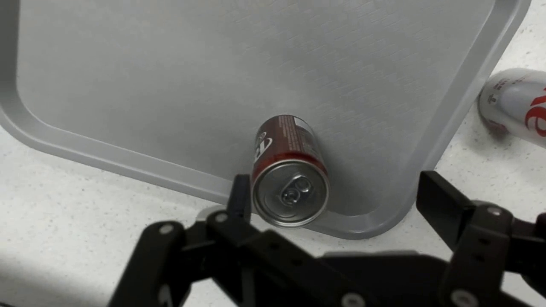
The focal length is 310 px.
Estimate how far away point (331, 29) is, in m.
0.271
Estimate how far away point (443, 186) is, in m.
0.139
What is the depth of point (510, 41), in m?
0.280
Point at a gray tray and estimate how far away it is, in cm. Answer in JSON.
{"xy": [152, 80], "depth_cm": 28.4}
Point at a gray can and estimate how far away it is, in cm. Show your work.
Pixel: (291, 183)
Edge pixels: (252, 171), (326, 171)
Size in pixels = 326 - 252 = 74 px
Physical size ≈ 5.0 cm
Depth = focal length × physical size / size in pixels = 310 × 5.0 / 74 = 20.9 cm
